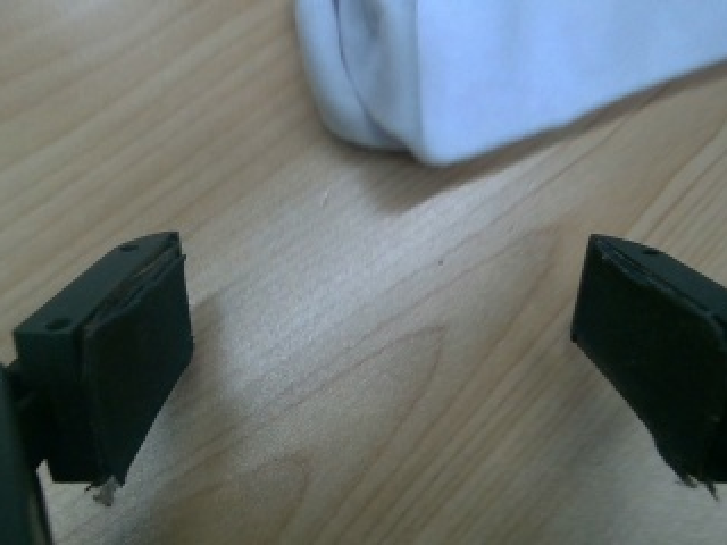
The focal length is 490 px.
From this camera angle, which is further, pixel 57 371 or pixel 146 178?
pixel 146 178

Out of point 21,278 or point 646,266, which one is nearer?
point 646,266

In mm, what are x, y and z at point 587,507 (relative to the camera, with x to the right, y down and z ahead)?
(45, 47, 100)

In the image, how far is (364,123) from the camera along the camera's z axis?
4.81 inches

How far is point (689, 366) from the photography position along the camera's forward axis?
0.071 meters

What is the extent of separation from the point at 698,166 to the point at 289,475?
0.129 metres

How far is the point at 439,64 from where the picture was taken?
12.0 centimetres

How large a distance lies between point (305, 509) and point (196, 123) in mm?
98

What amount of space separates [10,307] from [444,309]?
9.8cm

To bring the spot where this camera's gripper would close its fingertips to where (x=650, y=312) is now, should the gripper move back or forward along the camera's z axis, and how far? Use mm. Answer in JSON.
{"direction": "back", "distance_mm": 34}

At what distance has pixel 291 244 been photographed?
117 mm

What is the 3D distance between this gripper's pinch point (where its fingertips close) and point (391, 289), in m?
0.003

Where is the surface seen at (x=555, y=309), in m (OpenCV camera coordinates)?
(0.044, 0.009, 0.115)

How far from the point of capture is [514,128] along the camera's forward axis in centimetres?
12.6

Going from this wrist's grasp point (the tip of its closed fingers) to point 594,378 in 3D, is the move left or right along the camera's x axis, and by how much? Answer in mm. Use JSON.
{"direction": "right", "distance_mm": 44}

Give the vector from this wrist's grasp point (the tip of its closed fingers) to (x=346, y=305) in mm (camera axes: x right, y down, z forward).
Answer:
(-11, 1, 0)

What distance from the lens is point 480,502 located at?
0.099 meters

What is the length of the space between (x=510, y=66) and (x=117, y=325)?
0.111 metres

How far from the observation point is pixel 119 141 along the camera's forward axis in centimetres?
12.5

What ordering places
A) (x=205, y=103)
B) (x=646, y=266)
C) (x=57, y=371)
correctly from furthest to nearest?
(x=205, y=103) > (x=646, y=266) > (x=57, y=371)

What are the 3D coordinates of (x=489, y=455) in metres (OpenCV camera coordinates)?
(0.026, 0.038, 0.102)

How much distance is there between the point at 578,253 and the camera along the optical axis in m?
0.122

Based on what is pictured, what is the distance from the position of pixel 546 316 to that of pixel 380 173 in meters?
0.053

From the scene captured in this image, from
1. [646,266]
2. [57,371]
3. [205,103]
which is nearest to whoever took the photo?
[57,371]

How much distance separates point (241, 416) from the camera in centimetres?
10.2

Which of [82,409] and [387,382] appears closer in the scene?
[82,409]

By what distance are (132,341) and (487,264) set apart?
0.080 metres
